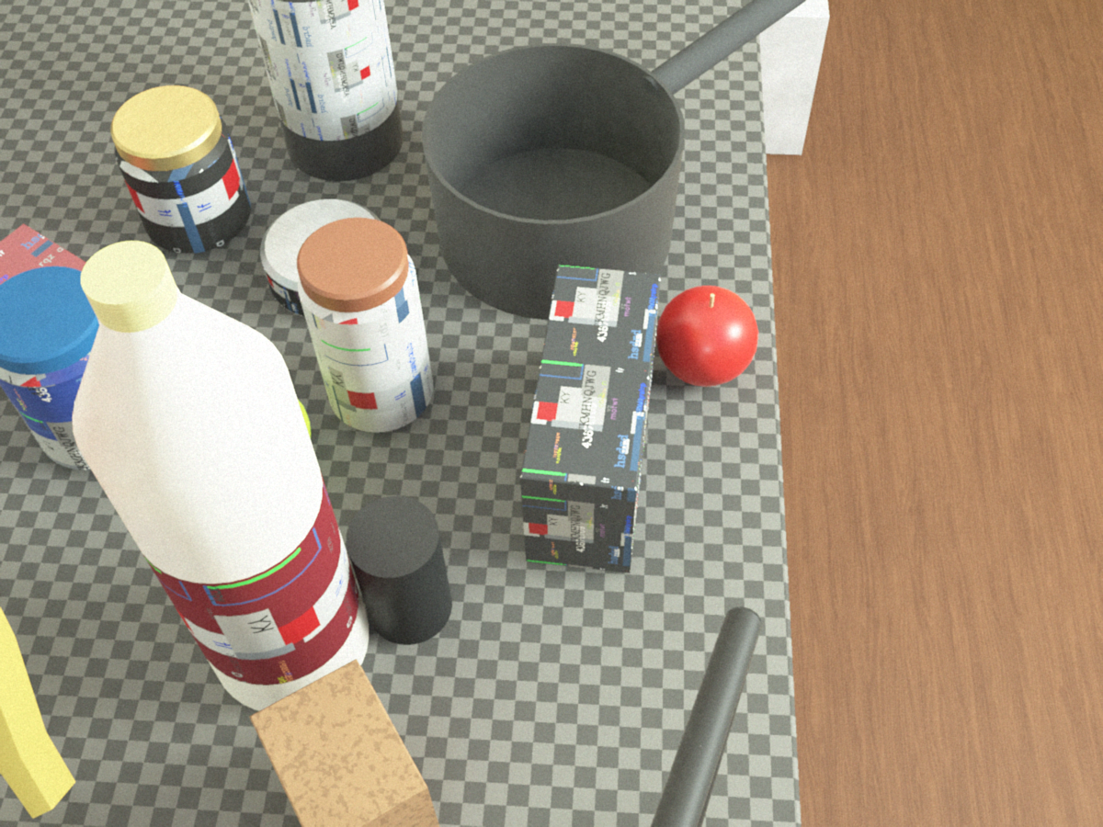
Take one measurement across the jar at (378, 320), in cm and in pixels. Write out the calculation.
Physical span ≈ 6.4 cm
Opposite edges: (312, 340), (420, 309)
Apparent span = √((420 - 312)² + (340 - 309)²) = 112 px
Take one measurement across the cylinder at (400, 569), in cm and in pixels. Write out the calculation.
Physical span ≈ 4.6 cm
Opposite edges: (356, 579), (444, 561)
Apparent span = √((444 - 356)² + (579 - 561)²) = 90 px
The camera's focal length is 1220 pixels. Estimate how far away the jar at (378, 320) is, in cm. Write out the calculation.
Distance = focal length × physical span / apparent span = 1220 × 6.4 / 112 = 69.7 cm
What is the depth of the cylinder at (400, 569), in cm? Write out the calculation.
Distance = focal length × physical span / apparent span = 1220 × 4.6 / 90 = 62.4 cm
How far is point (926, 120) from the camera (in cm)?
211.5
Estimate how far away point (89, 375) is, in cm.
46.9
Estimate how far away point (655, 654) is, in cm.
68.1
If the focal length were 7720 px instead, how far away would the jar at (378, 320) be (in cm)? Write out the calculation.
Distance = focal length × physical span / apparent span = 7720 × 6.4 / 112 = 441.1 cm
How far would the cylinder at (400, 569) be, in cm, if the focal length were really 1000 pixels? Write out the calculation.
Distance = focal length × physical span / apparent span = 1000 × 4.6 / 90 = 51.1 cm
